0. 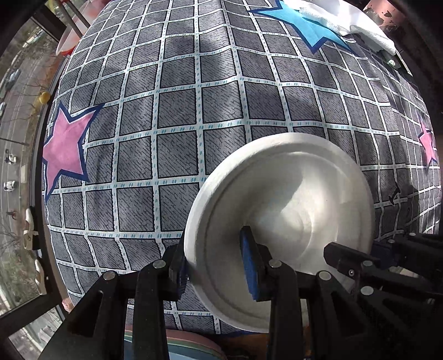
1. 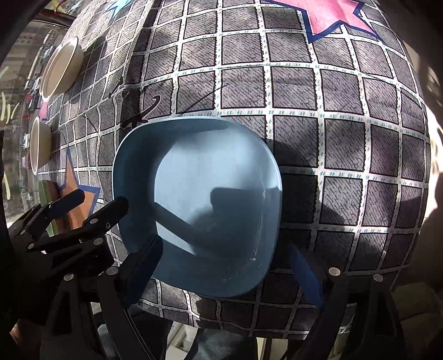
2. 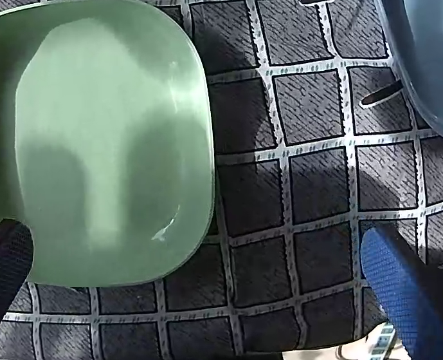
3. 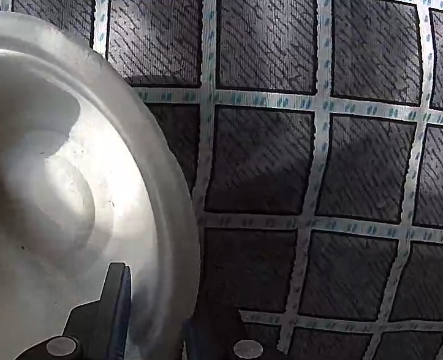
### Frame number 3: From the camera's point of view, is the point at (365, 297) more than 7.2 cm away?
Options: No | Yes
Yes

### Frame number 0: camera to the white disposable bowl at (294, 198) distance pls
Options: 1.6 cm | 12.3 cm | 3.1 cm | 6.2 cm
12.3 cm

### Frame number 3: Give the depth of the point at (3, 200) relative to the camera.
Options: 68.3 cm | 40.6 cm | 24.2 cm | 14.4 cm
14.4 cm

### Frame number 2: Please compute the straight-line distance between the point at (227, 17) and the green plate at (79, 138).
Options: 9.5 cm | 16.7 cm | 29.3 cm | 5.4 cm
9.5 cm

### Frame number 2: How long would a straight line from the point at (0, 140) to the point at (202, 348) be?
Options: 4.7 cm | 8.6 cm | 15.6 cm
15.6 cm

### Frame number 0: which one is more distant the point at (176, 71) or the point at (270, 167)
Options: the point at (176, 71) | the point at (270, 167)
the point at (176, 71)

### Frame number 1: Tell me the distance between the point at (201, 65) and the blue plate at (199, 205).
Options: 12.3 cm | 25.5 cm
12.3 cm

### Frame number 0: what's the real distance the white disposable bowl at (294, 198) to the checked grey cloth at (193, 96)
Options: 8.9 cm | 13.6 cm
13.6 cm

